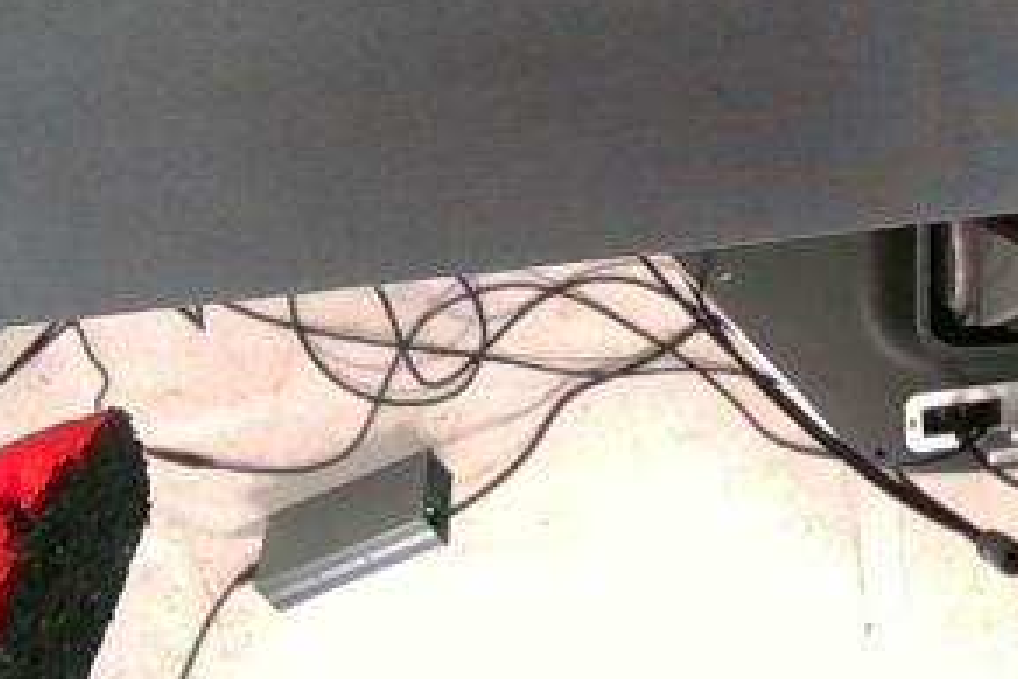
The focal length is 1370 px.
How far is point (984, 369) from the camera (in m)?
0.98
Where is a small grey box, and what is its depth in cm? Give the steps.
Location: (383, 516)
Opposite edges: (257, 568), (449, 491)
Apparent size = √((449 − 257)² + (568 − 491)²) = 207 px
Physical size ≈ 21.8 cm
Distance = focal length × physical size ÷ apparent size = 1370 × 21.8 ÷ 207 = 144.3 cm
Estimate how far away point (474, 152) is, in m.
0.22
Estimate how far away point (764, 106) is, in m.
0.22
